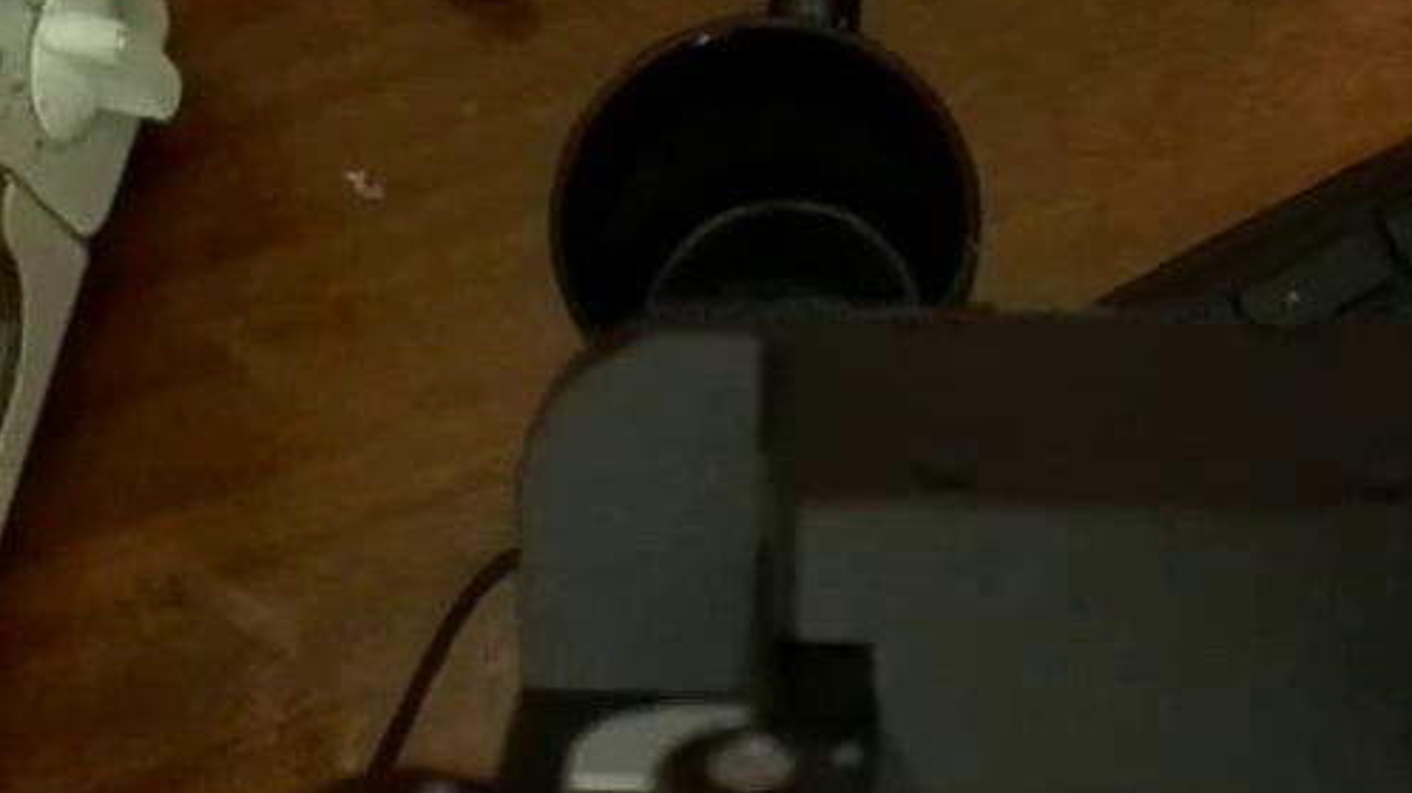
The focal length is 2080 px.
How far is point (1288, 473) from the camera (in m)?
0.147
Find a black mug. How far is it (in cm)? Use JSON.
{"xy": [762, 186], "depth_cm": 47.5}
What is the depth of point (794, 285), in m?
0.485
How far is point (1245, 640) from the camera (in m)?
0.144
